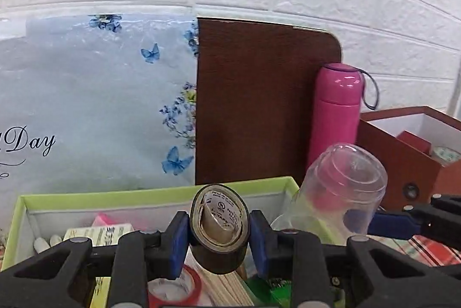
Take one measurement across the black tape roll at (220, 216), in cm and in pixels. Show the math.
Physical span ≈ 4.4 cm
Edge pixels: (219, 184), (219, 273)
Apparent span = 273 − 184 = 89 px
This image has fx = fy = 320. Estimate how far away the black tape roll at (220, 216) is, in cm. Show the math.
Depth = focal length × physical span ÷ apparent span = 320 × 4.4 ÷ 89 = 15.8 cm
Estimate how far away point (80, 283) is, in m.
0.07
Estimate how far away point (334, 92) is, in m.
0.37
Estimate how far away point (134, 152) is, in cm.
33.7
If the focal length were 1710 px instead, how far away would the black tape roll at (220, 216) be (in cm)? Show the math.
Depth = focal length × physical span ÷ apparent span = 1710 × 4.4 ÷ 89 = 84.5 cm
